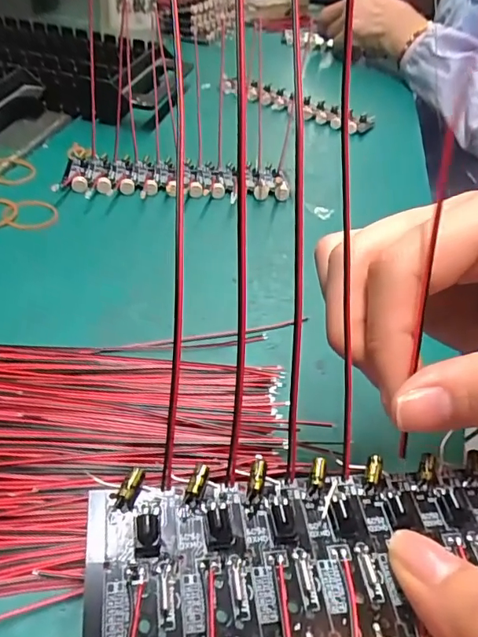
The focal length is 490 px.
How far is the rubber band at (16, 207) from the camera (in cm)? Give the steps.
Edge pixels: (1, 213), (58, 217)
Physical size ≈ 3.5 cm
Apparent size = √((58 - 1)² + (217 - 213)²) = 57 px
Depth = focal length × physical size / apparent size = 490 × 3.5 / 57 = 30.1 cm
